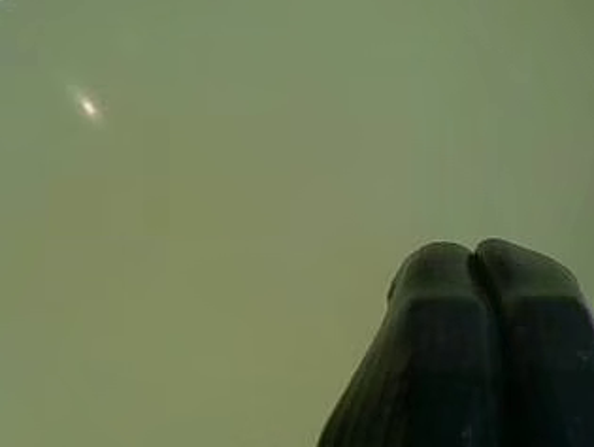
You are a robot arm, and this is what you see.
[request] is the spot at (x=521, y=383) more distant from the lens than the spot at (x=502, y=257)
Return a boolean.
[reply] False
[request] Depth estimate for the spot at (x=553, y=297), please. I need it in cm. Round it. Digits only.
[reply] 8
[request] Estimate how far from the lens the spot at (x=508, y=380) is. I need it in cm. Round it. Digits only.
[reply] 6
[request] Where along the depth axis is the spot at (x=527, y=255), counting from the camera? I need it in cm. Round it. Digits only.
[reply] 10
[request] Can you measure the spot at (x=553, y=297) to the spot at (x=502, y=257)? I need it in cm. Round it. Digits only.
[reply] 2
